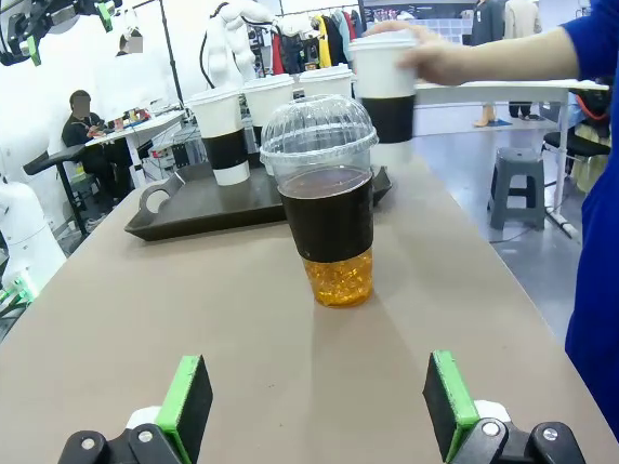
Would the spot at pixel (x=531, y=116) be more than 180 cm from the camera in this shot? Yes.
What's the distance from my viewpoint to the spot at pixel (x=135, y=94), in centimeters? 212.9 cm.
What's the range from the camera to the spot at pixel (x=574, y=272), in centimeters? 160.1 cm.
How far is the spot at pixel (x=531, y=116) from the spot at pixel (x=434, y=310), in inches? 204.1 in.
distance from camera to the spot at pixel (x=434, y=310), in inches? 12.6 in.
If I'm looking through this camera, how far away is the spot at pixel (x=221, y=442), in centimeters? 23.3 cm.
